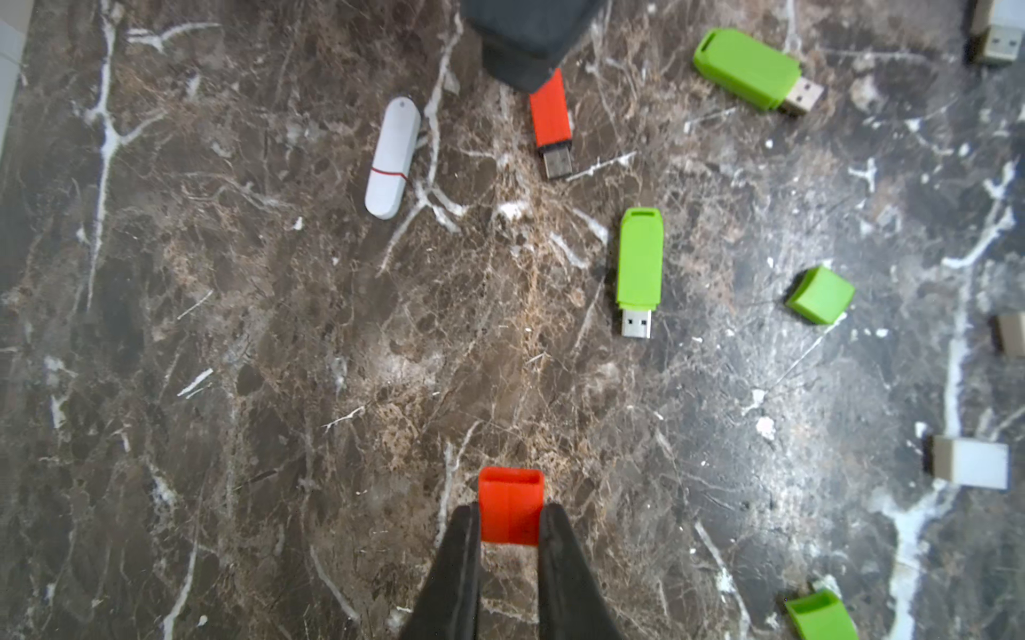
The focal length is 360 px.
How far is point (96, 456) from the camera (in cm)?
21.3
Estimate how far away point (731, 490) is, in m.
0.16
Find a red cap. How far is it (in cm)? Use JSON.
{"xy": [510, 489], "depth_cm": 9.1}
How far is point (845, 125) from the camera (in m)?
0.16
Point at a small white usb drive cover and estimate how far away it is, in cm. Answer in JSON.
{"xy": [396, 143], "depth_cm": 18.7}
